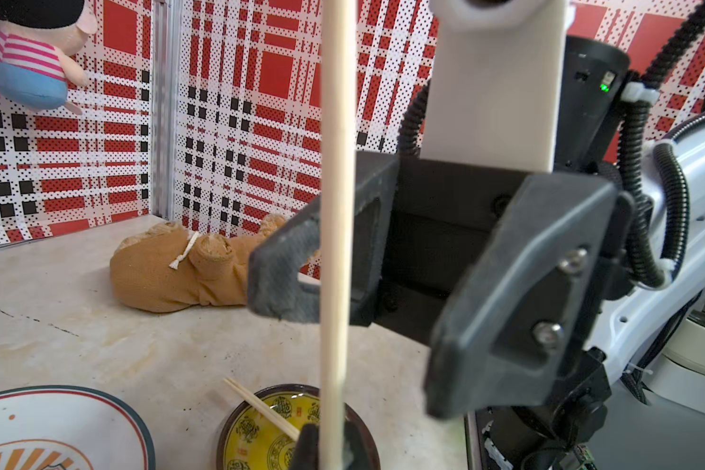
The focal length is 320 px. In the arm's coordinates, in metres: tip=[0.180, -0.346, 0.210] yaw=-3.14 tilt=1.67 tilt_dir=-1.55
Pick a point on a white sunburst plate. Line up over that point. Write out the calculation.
White sunburst plate: at (26, 466)
Going straight down, the gripper lands: below the image
Error right in the image ≈ -0.195 m
Error up in the image ≈ 0.105 m
Image right, in the arm's axes = (cos(yaw), sin(yaw)) = (cos(-3.14), sin(-3.14)) = (-1.000, -0.002)
Image up, in the arm's axes = (-sin(yaw), cos(yaw)) = (0.002, -1.000)
Move = error right × image right + error up × image up = -0.195 × (-1.000, -0.002) + 0.105 × (0.002, -1.000) = (0.195, -0.105) m
New position = tip + move = (0.180, -0.346) + (0.195, -0.105) = (0.375, -0.451) m
Distance to move = √(0.195² + (-0.105)²) = 0.221 m
Lined up to begin with (within 0.02 m)? 0.221 ≥ 0.02, so no
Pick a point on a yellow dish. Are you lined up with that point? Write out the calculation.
Yellow dish: at (254, 446)
Going straight down, the gripper lands: below the image
Error right in the image ≈ -0.029 m
Error up in the image ≈ 0.154 m
Image right, in the arm's axes = (cos(yaw), sin(yaw)) = (cos(-3.14), sin(-3.14)) = (-1.000, -0.002)
Image up, in the arm's axes = (-sin(yaw), cos(yaw)) = (0.002, -1.000)
Move = error right × image right + error up × image up = -0.029 × (-1.000, -0.002) + 0.154 × (0.002, -1.000) = (0.029, -0.154) m
New position = tip + move = (0.180, -0.346) + (0.029, -0.154) = (0.209, -0.500) m
Distance to move = √(0.029² + (-0.154)²) = 0.157 m
Lined up (within 0.02 m)? 0.157 ≥ 0.02, so no
